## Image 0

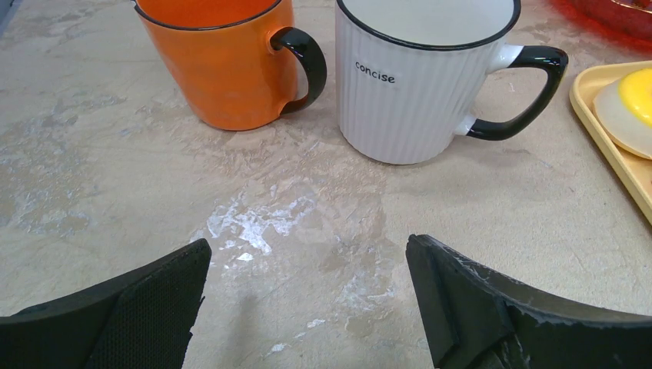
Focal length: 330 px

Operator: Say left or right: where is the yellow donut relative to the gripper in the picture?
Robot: right
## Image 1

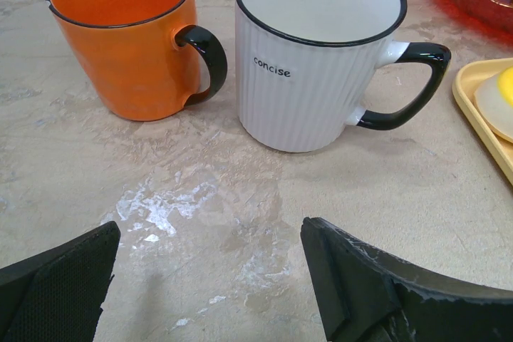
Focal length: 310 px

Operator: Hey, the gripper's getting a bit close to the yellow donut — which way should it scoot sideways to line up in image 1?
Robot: right
